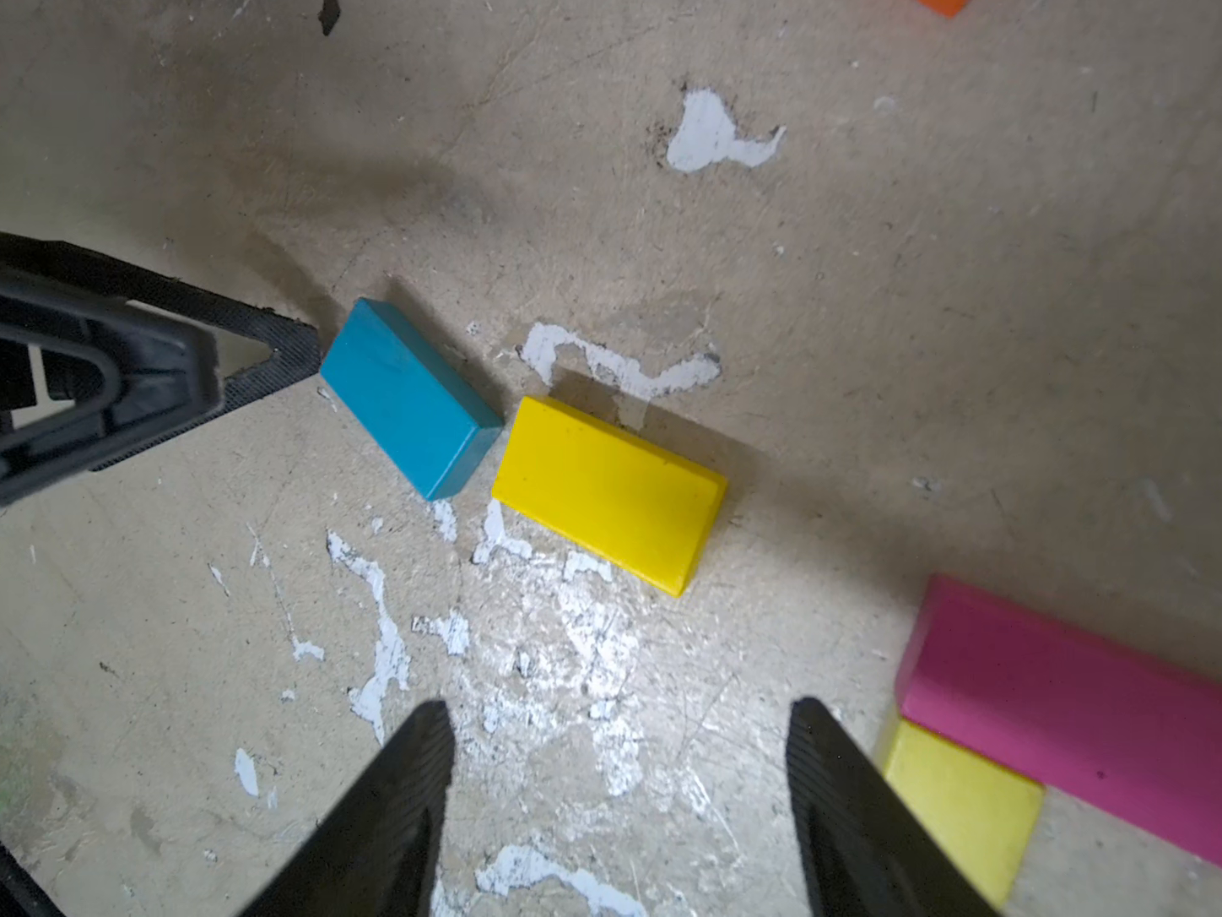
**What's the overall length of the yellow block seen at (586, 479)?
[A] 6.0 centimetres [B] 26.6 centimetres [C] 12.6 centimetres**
[A]

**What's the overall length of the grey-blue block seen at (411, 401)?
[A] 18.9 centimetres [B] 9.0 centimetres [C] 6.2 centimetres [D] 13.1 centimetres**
[C]

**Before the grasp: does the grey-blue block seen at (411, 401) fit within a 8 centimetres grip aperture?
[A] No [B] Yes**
[B]

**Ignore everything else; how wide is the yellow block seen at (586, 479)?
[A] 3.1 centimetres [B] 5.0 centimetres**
[A]

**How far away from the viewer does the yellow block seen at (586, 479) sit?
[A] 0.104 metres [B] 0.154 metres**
[B]

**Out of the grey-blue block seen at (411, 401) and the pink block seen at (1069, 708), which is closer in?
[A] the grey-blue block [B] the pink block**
[B]

